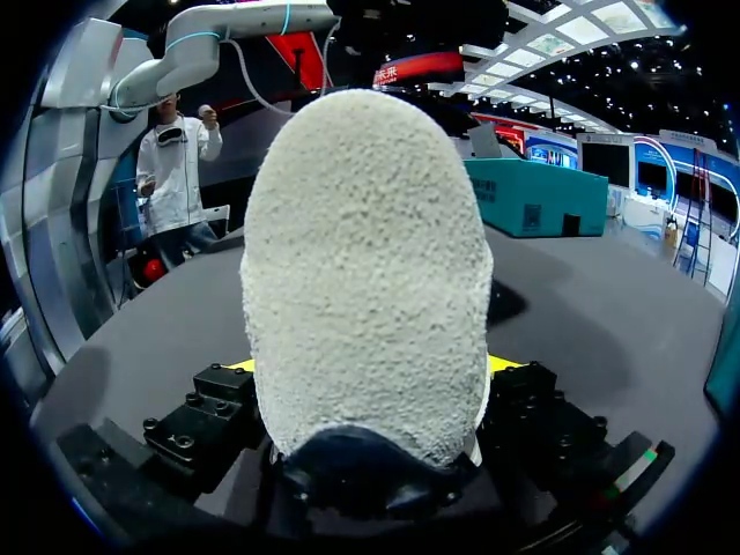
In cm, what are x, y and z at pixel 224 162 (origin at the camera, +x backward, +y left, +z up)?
(-223.0, 170.5, 117.7)

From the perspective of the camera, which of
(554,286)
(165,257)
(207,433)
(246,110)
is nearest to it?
(207,433)

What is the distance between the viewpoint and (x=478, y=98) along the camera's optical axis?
15.615 feet

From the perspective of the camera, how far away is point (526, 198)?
0.355 metres

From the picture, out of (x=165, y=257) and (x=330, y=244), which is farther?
(x=165, y=257)

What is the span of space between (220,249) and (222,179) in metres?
2.529

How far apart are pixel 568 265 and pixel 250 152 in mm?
2850

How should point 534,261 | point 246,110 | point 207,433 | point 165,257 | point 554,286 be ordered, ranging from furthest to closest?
1. point 246,110
2. point 165,257
3. point 534,261
4. point 554,286
5. point 207,433

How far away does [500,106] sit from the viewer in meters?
4.695

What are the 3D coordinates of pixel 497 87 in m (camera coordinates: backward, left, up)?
(-4.432, -3.119, 4.552)

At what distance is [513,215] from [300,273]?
0.427 metres

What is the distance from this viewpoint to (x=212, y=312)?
0.207 m

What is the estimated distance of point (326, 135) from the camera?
2.01 inches

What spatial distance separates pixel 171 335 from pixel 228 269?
16.3 cm

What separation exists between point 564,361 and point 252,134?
295.0 cm

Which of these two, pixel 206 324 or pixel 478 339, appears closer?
pixel 478 339

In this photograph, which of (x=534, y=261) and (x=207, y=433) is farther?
(x=534, y=261)

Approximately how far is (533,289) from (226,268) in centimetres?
40.5

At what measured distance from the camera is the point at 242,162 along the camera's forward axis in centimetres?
225.8

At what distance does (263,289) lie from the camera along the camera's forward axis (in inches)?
2.16

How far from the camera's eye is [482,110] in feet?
15.572

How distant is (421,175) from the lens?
0.052 m

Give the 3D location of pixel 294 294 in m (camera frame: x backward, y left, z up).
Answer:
(-0.052, 0.018, -0.006)
